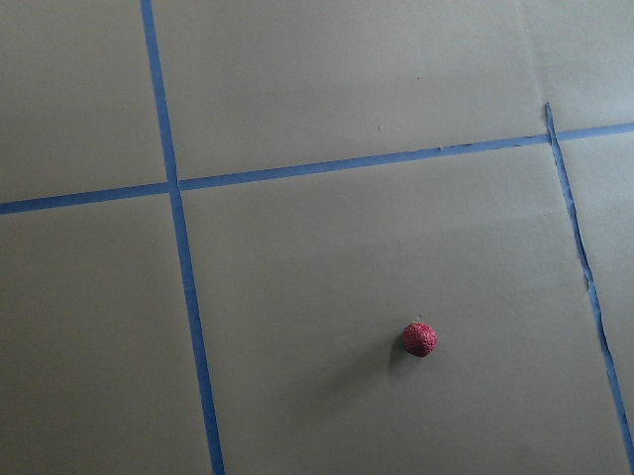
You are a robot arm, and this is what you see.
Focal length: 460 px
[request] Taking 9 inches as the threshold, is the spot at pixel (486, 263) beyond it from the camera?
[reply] Yep.
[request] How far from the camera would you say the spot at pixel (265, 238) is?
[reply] 0.424 metres.
